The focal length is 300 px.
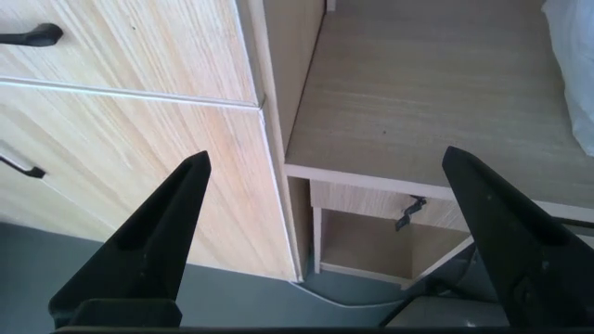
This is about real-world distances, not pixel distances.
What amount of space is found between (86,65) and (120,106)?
4.9cm

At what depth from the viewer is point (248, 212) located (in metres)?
0.492

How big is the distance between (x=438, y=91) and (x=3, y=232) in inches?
56.86

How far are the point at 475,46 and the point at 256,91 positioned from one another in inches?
16.02

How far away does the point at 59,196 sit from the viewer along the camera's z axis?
578 millimetres

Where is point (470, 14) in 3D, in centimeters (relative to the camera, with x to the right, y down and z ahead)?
(30.3, -27.7, 52.0)

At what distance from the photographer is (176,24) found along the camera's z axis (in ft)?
0.704

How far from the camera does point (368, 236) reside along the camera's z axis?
0.928 metres

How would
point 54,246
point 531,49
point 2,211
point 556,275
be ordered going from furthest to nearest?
point 54,246, point 2,211, point 531,49, point 556,275

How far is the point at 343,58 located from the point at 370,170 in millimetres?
202

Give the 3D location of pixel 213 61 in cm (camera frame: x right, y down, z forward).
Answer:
(-6.7, -8.8, 23.9)

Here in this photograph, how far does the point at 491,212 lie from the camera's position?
0.098 metres

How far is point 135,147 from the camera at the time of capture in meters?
0.370

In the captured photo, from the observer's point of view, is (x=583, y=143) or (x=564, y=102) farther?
(x=564, y=102)

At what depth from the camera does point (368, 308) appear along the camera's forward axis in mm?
933

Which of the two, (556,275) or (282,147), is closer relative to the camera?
(556,275)

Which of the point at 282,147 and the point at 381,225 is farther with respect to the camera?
the point at 381,225

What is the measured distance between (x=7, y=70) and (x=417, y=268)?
0.880 m

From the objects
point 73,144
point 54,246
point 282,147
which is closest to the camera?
point 282,147

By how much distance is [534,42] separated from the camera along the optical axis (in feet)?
1.567

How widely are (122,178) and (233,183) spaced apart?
185 millimetres

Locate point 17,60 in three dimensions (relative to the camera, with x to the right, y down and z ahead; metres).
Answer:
(-0.257, -0.103, 0.273)

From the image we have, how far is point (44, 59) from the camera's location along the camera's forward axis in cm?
26.7
